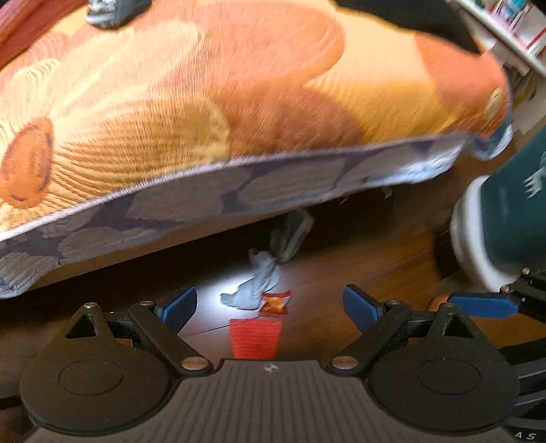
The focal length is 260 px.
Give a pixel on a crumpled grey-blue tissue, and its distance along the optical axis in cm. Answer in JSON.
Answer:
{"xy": [254, 285], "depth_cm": 50.1}

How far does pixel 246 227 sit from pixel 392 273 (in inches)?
13.64

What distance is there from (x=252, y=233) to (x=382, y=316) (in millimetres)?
459

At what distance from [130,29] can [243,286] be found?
0.47m

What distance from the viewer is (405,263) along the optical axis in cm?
54.0

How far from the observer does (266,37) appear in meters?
0.17

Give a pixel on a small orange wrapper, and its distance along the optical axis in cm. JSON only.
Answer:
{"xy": [275, 302], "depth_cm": 49.4}

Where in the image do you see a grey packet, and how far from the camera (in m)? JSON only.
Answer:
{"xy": [292, 233], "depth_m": 0.514}

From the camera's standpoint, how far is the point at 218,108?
155 millimetres

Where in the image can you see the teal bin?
[519, 218]

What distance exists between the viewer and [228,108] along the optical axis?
15.6 cm

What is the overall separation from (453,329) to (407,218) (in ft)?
1.88

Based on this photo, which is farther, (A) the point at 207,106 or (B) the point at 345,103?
(B) the point at 345,103

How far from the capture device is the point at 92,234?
0.655 ft

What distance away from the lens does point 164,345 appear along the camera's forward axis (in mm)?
67

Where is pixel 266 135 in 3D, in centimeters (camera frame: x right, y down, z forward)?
(-0.4, -6.5, 17.3)

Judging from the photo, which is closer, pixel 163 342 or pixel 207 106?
pixel 163 342

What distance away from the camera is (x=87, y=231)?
191 millimetres

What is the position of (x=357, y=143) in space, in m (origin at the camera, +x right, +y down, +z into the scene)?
(0.074, -0.072, 0.205)

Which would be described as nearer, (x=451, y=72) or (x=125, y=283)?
(x=451, y=72)

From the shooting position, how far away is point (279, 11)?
18.3 centimetres
